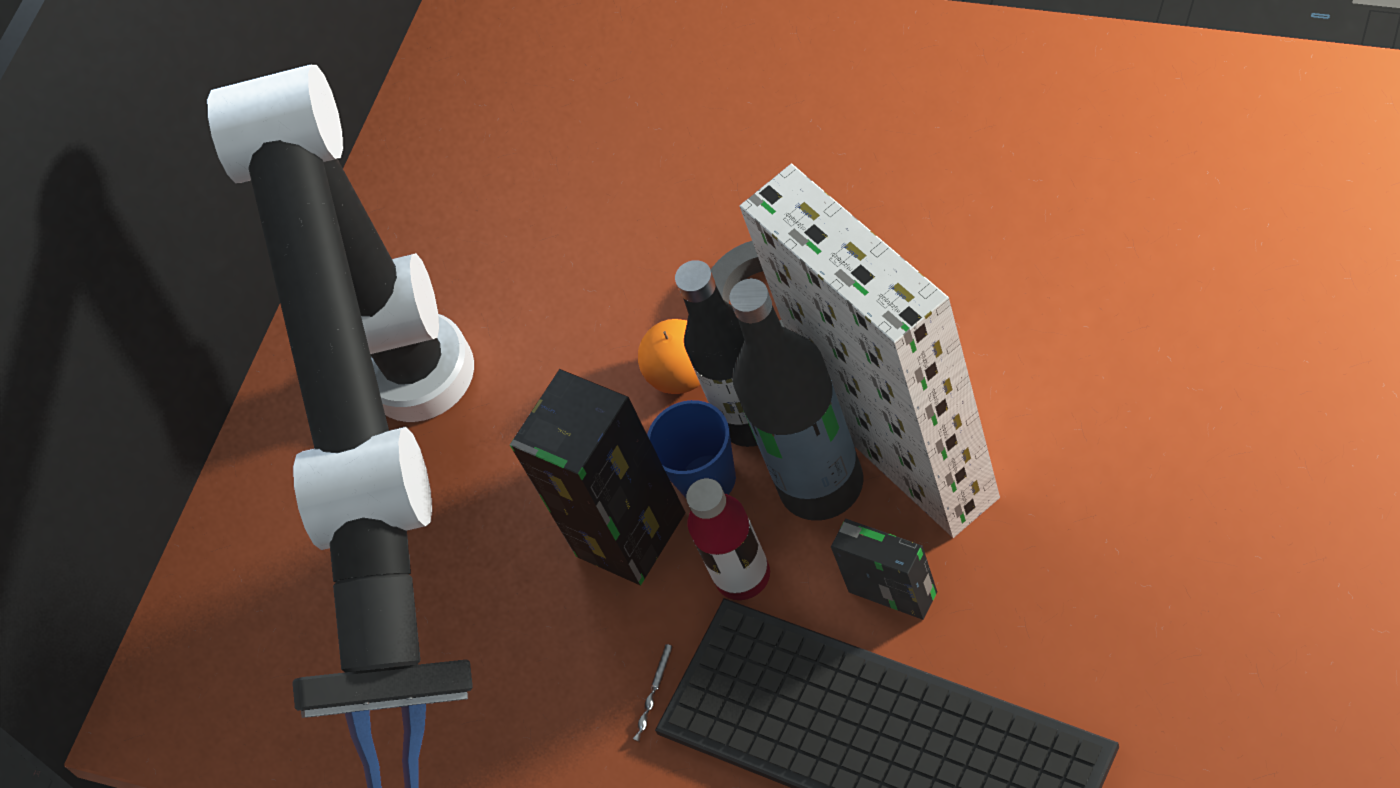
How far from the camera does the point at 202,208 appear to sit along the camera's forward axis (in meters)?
2.173

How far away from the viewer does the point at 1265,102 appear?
2183 millimetres

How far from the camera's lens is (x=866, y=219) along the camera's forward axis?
7.276 ft

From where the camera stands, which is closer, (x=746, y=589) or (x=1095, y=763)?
(x=1095, y=763)

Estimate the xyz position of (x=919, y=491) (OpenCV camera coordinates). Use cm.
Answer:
(18.5, 8.2, 201.3)

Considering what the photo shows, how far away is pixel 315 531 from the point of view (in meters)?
1.845

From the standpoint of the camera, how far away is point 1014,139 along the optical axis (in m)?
2.226

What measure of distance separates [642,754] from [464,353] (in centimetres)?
43.4

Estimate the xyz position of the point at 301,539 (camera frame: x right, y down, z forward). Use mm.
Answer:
(-363, 133, 2178)

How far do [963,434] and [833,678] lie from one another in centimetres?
23.1

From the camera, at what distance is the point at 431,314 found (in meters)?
2.146

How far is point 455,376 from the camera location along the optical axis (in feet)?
7.197

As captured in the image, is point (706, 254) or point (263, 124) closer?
point (263, 124)

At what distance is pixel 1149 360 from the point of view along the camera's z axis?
207.3 cm

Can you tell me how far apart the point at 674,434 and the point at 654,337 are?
3.81 inches

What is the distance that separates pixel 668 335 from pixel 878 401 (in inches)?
10.75

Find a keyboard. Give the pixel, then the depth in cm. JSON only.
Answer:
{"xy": [861, 717], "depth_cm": 194.6}
